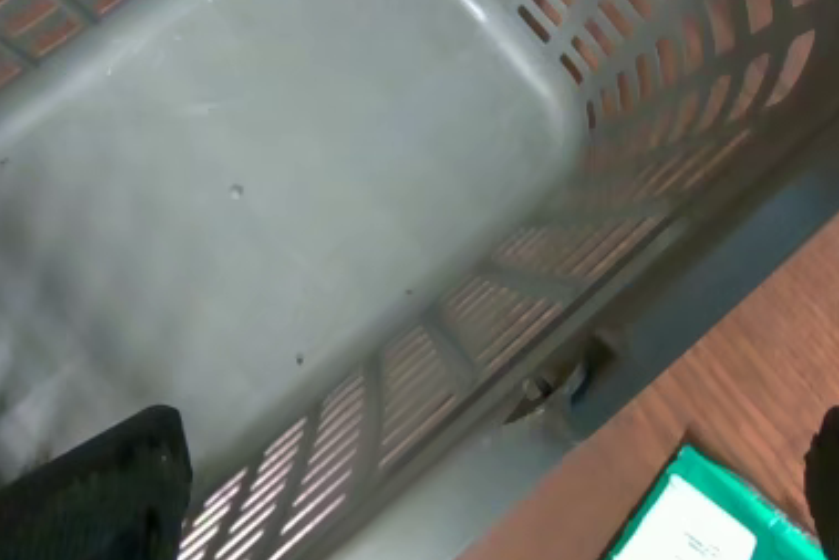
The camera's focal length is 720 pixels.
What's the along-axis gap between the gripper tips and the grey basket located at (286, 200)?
~291 mm
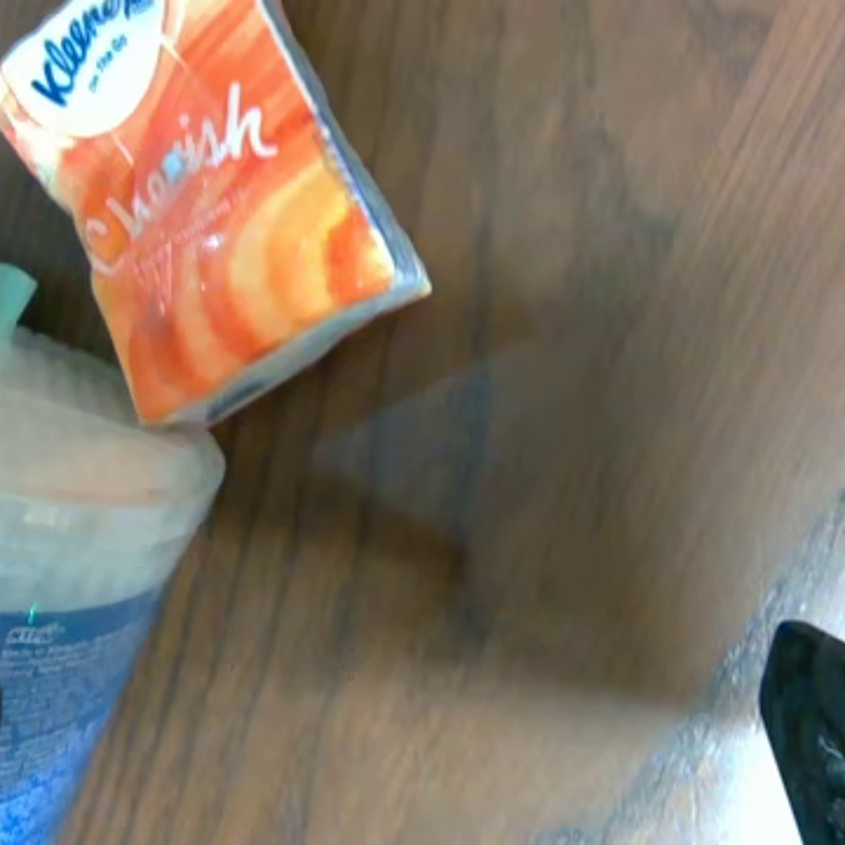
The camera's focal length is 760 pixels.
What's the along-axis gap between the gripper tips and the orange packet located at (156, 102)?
~62 mm
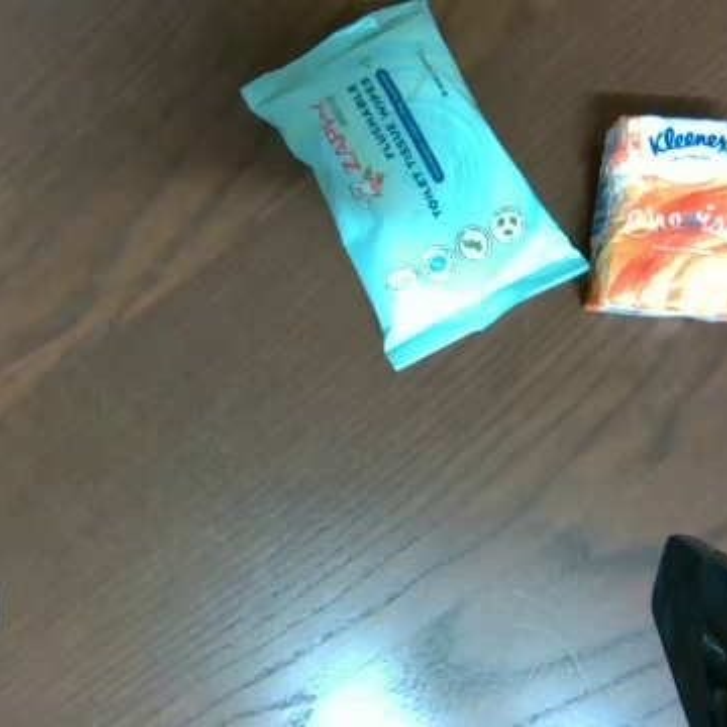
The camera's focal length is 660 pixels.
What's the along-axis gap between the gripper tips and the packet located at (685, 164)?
~176 mm
